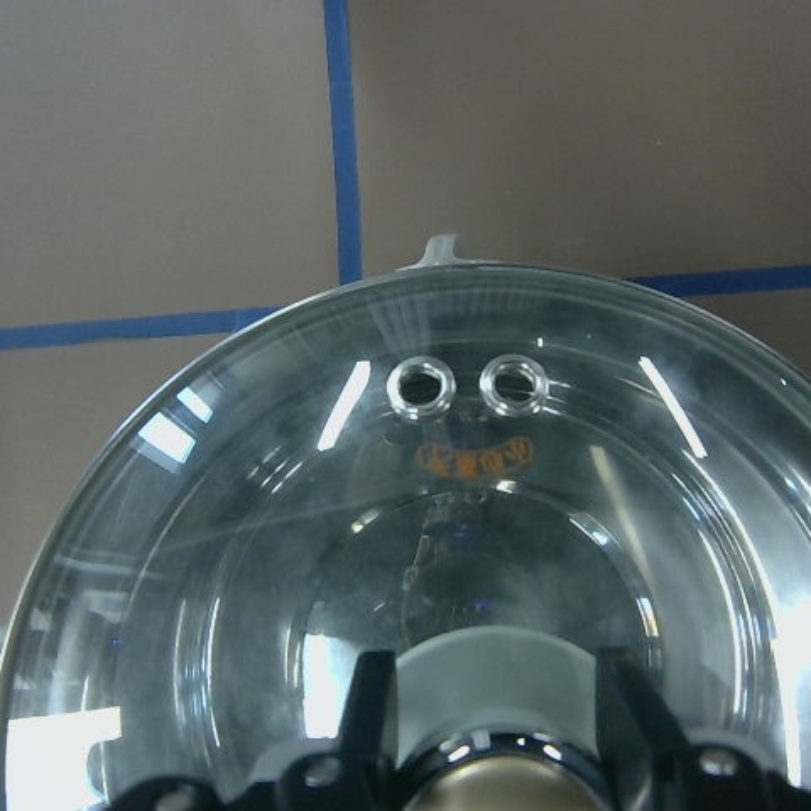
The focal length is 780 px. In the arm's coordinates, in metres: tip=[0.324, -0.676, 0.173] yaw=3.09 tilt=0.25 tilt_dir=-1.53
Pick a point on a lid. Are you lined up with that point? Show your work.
Lid: at (429, 381)
Spot straight below the gripper: (495, 693)
Gap right in the image ≈ -0.015 m
Gap up in the image ≈ 0.075 m
Image right, in the arm's axes = (cos(yaw), sin(yaw)) = (cos(3.09), sin(3.09)) = (-0.999, 0.052)
Image up, in the arm's axes = (-sin(yaw), cos(yaw)) = (-0.052, -0.999)
Move = gap right × image right + gap up × image up = -0.015 × (-0.999, 0.052) + 0.075 × (-0.052, -0.999) = (0.011, -0.076) m
Goal = tip + move = (0.324, -0.676) + (0.011, -0.076) = (0.335, -0.752) m
Distance to move = √(0.011² + (-0.076)²) = 0.077 m
Lined up (within 0.02 m)? 0.077 ≥ 0.02, so no
